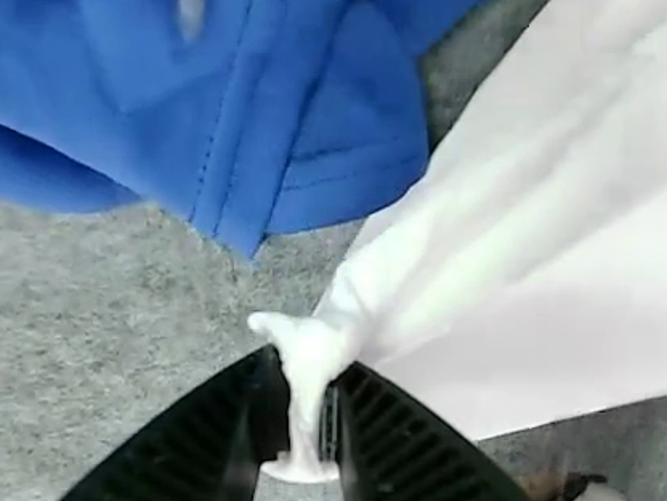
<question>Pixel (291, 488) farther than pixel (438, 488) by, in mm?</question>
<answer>Roughly 148mm</answer>
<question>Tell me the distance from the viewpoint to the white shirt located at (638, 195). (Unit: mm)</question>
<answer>Roughly 163mm</answer>
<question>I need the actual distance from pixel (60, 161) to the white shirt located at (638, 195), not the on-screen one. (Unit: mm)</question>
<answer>Roughly 126mm</answer>
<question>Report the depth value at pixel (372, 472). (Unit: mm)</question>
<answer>Roughly 100mm</answer>
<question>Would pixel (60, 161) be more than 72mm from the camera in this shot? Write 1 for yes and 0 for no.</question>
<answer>1</answer>
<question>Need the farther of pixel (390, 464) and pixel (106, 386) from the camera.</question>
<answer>Pixel (106, 386)</answer>
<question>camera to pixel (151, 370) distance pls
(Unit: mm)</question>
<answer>Roughly 207mm</answer>
